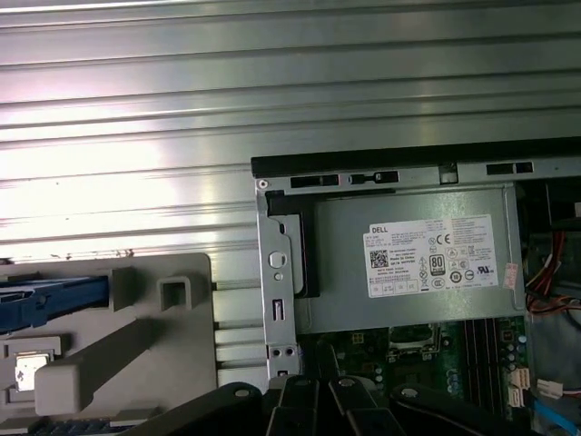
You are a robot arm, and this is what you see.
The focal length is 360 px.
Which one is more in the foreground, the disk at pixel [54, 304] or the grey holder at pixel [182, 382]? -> disk
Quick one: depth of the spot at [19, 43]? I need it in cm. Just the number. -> 37.0
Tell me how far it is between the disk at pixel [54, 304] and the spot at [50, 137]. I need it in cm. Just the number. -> 20.6
